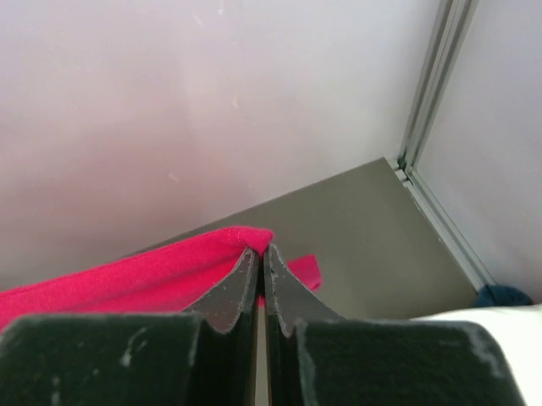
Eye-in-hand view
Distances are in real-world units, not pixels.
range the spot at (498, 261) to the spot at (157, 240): 0.60 m.
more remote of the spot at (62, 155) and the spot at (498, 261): The spot at (498, 261).
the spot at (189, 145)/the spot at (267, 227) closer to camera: The spot at (189, 145).
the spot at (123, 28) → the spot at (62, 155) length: 0.19 m.
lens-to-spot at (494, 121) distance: 0.44 m.
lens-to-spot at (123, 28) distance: 0.32 m.
